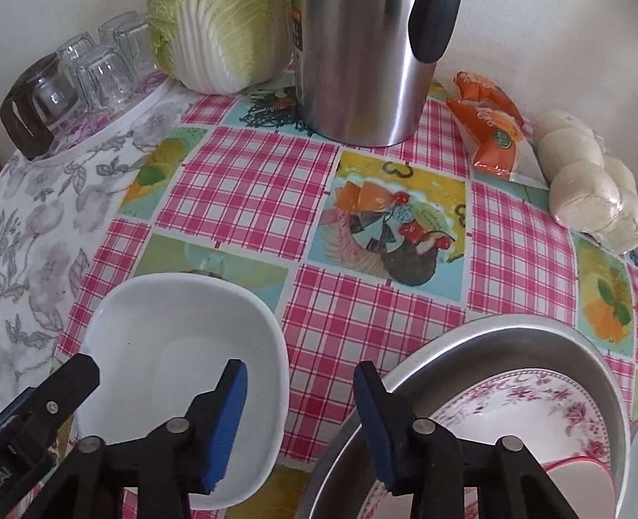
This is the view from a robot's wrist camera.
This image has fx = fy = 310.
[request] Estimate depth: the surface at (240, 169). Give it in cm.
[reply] 24.4 cm
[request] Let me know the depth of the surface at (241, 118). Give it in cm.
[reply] 27.9 cm
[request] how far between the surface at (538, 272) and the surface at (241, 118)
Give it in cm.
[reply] 30.8 cm
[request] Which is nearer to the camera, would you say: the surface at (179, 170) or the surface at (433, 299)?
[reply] the surface at (433, 299)
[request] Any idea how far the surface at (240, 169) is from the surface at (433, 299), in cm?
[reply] 18.2 cm
